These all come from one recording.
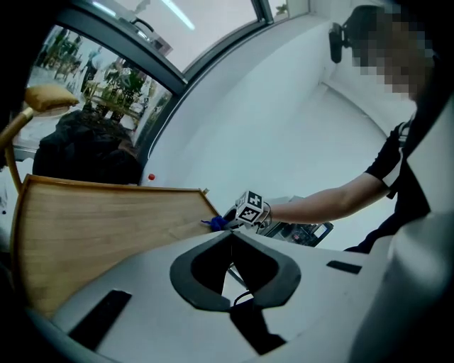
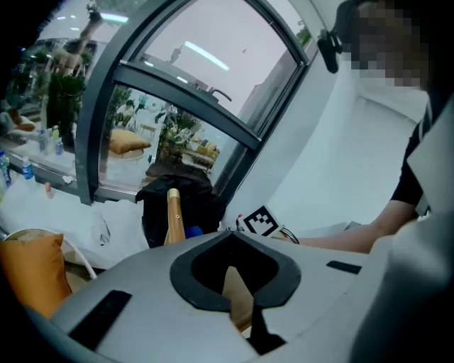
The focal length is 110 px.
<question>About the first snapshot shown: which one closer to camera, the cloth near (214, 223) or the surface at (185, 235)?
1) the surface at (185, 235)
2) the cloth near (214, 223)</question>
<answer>1</answer>
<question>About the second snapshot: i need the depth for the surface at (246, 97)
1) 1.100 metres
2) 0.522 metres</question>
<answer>2</answer>
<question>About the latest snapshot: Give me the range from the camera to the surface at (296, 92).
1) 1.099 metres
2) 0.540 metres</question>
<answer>2</answer>
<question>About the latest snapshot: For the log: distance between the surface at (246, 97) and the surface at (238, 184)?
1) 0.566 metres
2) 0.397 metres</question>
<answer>1</answer>
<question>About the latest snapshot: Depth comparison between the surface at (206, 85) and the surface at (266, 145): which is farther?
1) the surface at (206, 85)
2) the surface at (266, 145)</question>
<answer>2</answer>
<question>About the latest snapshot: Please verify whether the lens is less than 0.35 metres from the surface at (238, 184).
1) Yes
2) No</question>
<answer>2</answer>
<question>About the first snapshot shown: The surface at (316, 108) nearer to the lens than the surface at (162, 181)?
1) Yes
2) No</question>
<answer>2</answer>
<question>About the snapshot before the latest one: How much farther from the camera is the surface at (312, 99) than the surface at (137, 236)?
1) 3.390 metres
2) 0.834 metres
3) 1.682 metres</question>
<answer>2</answer>
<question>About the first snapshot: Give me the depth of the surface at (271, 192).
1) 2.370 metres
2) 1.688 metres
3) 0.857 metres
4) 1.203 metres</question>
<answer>4</answer>
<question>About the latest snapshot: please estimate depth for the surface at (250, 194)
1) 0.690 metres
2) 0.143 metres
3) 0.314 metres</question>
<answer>1</answer>
